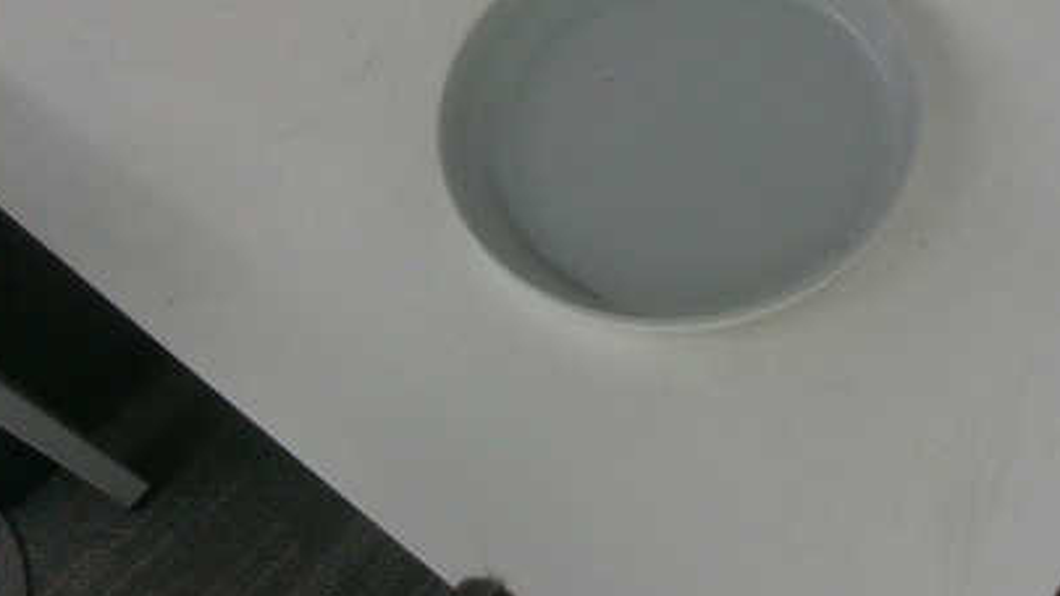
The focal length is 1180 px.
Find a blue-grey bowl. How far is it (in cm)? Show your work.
Location: (680, 122)
Opposite edges: (439, 122), (919, 122)
Span in pixels = 919 - 439 = 480 px
Actual span ≈ 18.2 cm
Distance = focal length * actual span / span in pixels = 1180 * 18.2 / 480 = 44.7 cm
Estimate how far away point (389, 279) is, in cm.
45.4
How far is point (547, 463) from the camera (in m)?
0.412
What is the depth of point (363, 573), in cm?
121.0
